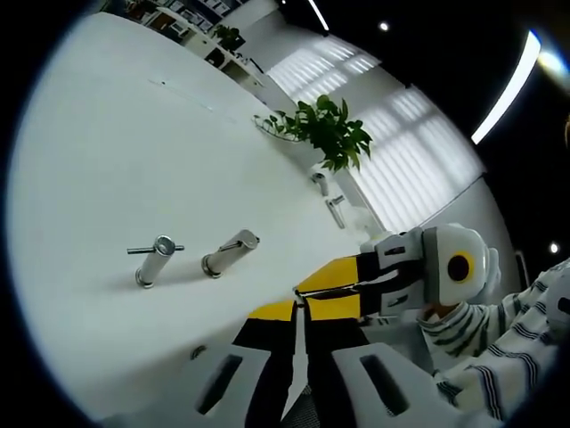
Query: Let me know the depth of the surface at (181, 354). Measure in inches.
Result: 3.8 in.
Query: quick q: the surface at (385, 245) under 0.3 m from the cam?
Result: Yes.
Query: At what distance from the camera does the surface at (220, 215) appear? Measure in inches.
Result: 9.4 in.
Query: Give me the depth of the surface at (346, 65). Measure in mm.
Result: 2484 mm.
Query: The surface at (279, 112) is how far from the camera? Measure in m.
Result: 0.754 m.
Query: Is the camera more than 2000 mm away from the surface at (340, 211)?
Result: No.
